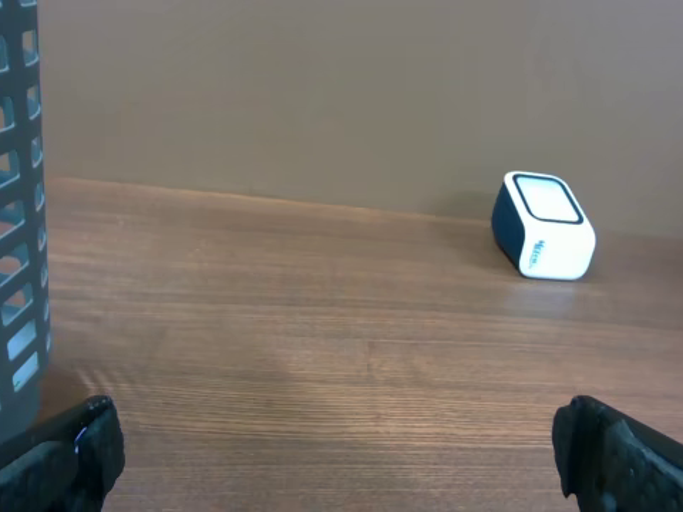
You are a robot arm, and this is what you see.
Compared with the spot at [339, 111], is the spot at [534, 423] closer to the camera? Yes or no? Yes.
Quick check: how far is the spot at [339, 111] from the spot at [218, 380]? Round it. Write numbers in words. Fifteen inches.
For the spot at [599, 111] and the spot at [218, 380], which is farther from the camera? The spot at [599, 111].
What distance is the spot at [547, 302] from the camera at? Round it. Write numbers in words. Nineteen inches.
Okay, the spot at [582, 39] versus the spot at [444, 374]: which one's closer to the camera? The spot at [444, 374].
